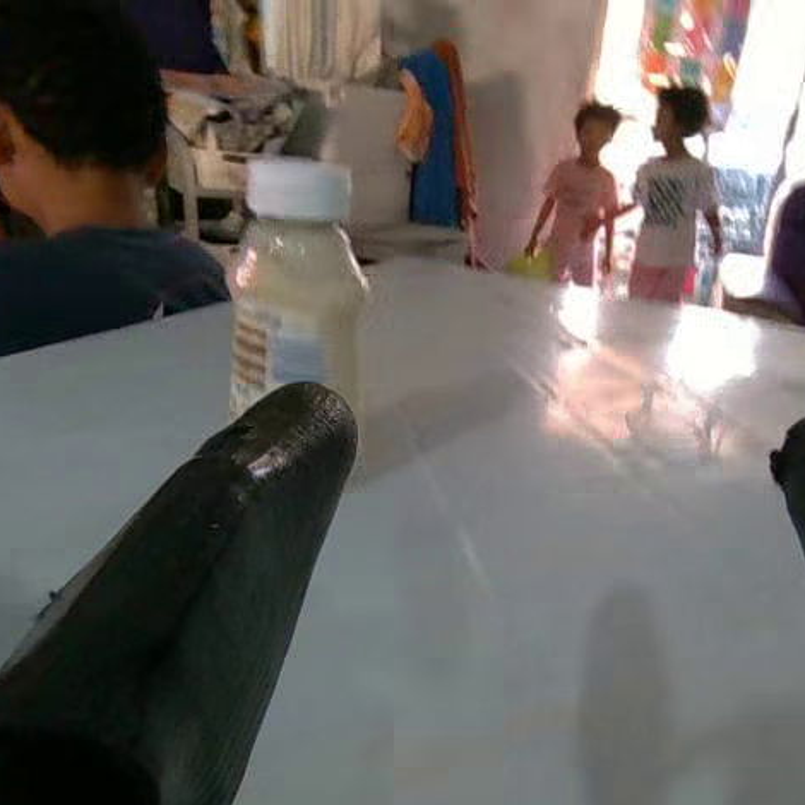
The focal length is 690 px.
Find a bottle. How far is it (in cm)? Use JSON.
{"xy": [295, 273], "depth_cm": 27.1}
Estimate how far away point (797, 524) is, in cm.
10.0
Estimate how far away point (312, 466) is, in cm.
8.6
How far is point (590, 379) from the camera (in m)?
0.524
